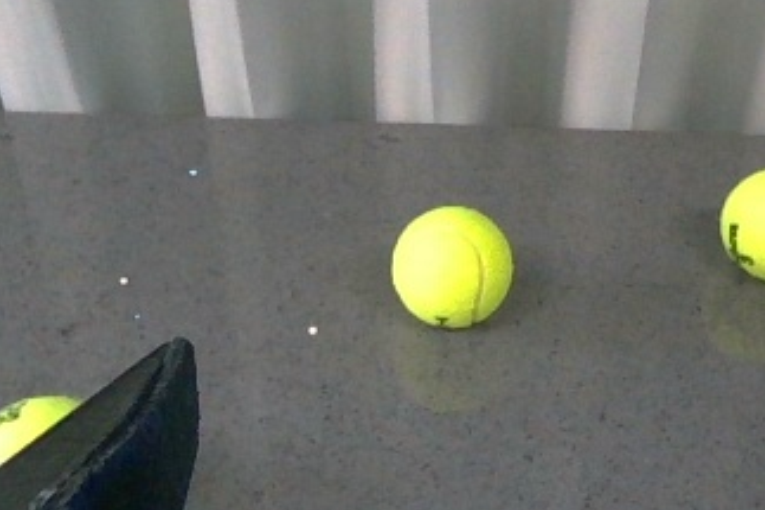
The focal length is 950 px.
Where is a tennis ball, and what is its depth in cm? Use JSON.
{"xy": [451, 264], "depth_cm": 50.3}
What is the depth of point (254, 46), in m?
0.705
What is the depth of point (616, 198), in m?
0.667
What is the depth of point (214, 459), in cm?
44.4
